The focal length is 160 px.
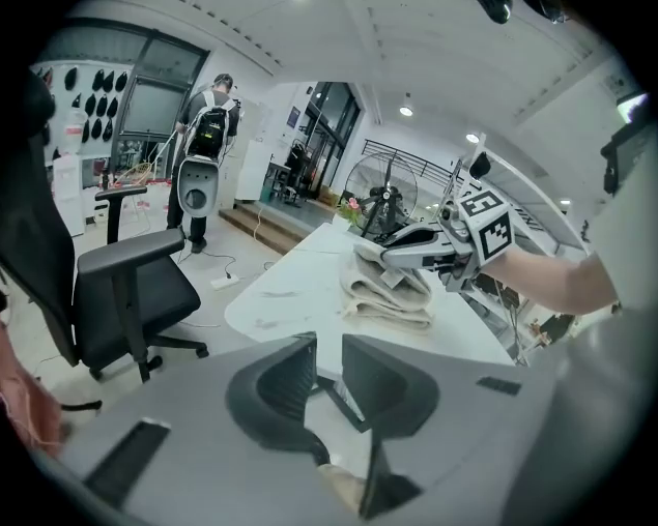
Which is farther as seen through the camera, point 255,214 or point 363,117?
point 363,117

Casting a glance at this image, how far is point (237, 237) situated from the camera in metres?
1.847

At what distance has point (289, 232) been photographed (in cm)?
216.1

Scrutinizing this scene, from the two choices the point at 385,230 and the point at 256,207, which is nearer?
the point at 385,230

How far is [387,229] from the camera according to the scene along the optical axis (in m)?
1.543

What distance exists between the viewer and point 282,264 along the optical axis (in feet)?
0.945

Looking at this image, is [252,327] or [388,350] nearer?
[388,350]

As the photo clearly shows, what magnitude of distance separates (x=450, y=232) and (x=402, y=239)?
2.97 inches

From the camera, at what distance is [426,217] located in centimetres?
567.2

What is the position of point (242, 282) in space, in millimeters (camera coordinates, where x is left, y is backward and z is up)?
(742, -1245, -168)

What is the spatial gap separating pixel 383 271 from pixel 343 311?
3.88 inches

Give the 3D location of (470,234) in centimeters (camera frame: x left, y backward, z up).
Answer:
(-19.0, -16.5, 3.7)

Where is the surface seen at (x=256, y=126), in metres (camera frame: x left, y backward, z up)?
(1.158, -1.871, 2.177)

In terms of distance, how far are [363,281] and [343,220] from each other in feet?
1.497

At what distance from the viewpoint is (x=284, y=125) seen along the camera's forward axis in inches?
104.24

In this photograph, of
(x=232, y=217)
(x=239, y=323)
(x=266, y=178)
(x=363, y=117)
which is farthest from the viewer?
(x=363, y=117)

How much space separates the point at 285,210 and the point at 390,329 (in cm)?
292.0

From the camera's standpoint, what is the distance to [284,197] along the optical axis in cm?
376.2

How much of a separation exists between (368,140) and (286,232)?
6.976 meters

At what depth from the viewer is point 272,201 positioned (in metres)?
3.061

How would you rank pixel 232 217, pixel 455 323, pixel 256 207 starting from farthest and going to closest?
pixel 256 207 → pixel 232 217 → pixel 455 323

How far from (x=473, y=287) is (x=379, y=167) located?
146.5 cm

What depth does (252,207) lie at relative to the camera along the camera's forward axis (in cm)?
248.1
